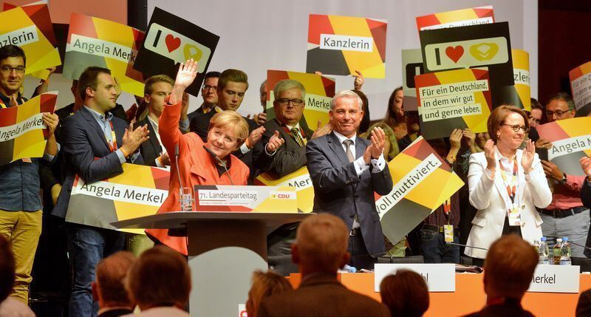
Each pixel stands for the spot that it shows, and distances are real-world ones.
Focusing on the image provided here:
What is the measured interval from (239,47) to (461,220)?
12.2 ft

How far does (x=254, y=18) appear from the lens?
1602cm

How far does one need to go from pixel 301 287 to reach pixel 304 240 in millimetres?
173

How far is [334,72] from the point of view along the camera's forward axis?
13.6 metres

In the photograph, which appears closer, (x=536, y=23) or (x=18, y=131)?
(x=18, y=131)

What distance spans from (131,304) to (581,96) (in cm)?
868

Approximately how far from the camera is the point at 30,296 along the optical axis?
38.2 feet

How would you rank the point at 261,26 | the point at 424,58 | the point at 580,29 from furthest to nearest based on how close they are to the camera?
the point at 580,29
the point at 261,26
the point at 424,58

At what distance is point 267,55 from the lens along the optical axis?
1609 centimetres

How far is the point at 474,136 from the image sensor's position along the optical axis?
12.9m

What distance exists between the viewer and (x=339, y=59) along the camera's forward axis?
13.7 metres

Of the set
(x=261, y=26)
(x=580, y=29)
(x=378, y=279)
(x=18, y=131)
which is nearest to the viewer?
(x=378, y=279)

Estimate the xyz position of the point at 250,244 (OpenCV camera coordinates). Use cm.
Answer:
(-22, 42, 815)

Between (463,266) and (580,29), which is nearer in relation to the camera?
(463,266)

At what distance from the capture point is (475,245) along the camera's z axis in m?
10.7

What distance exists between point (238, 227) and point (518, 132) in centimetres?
328

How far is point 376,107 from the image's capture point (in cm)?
1712

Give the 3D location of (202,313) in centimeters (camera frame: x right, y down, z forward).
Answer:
(-44, 73, 787)

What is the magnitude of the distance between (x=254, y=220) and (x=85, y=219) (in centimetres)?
261

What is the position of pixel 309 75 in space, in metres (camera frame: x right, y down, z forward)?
(0.11, -0.64, 12.84)

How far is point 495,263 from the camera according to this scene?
5.57 metres

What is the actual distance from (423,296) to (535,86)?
12.3m

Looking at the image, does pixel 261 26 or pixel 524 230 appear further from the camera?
pixel 261 26
